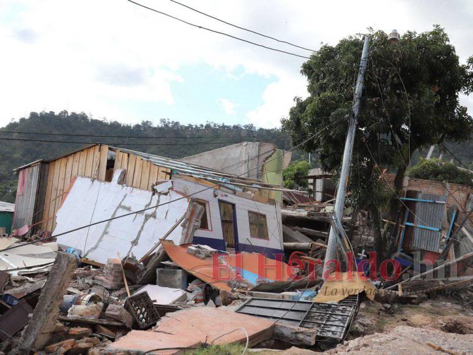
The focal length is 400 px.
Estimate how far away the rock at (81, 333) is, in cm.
541.4
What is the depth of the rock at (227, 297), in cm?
803.9
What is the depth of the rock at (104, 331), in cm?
569.9
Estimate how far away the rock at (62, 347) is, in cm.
498.8
